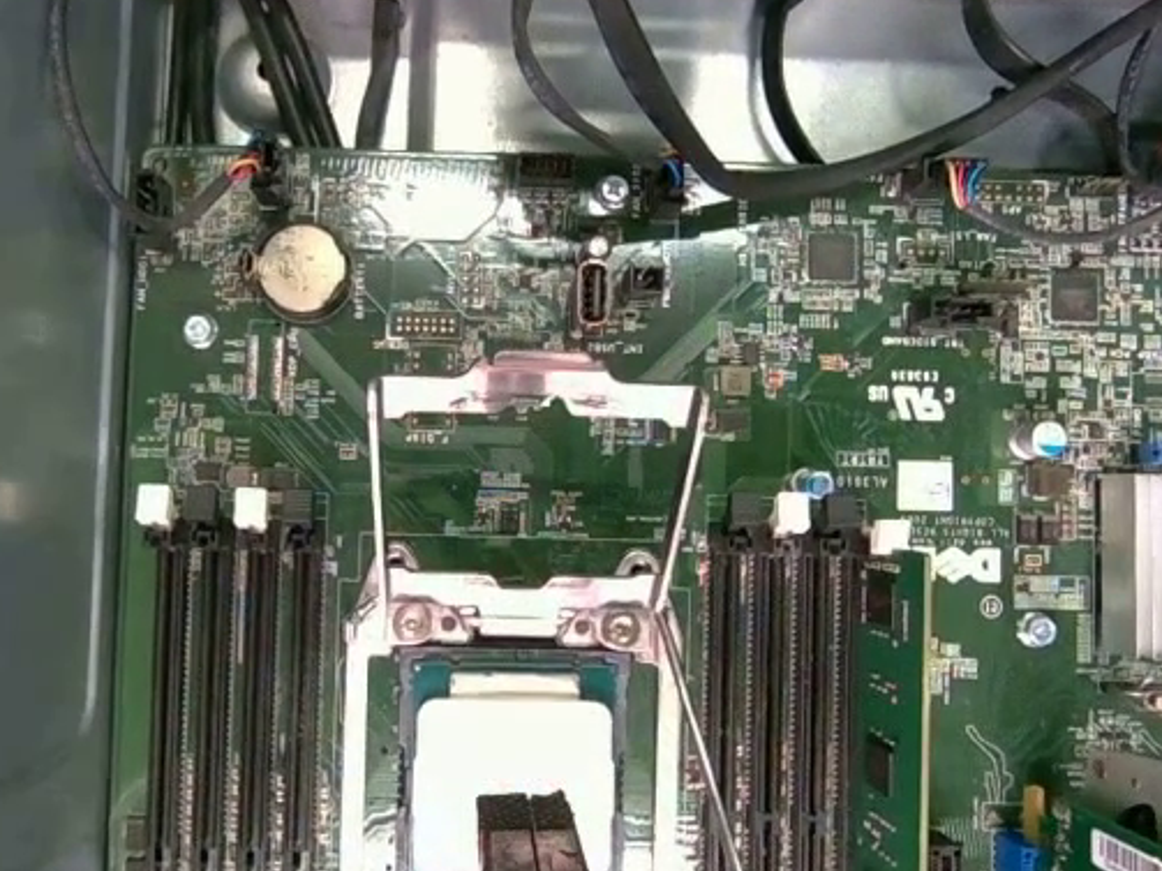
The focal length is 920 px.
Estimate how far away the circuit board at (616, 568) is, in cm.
21.2
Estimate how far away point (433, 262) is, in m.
0.213
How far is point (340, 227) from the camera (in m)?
0.213
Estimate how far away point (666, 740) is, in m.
0.206
